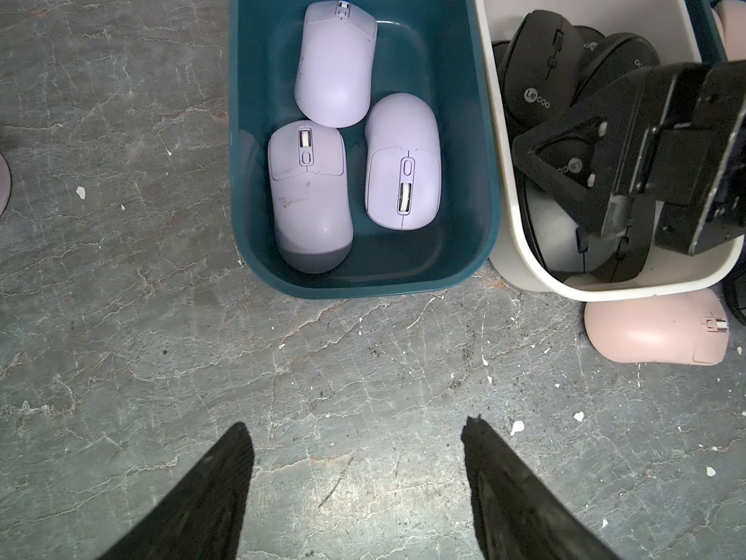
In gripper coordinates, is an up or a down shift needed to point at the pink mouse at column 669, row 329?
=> down
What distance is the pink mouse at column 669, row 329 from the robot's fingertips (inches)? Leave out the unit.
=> 10.1
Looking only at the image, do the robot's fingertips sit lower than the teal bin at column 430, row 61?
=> yes
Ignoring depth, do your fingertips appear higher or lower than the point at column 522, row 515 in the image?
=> higher
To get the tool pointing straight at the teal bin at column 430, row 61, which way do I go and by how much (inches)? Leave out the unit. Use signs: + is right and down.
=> (2.4, -4.5)
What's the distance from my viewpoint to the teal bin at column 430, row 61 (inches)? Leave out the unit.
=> 10.7
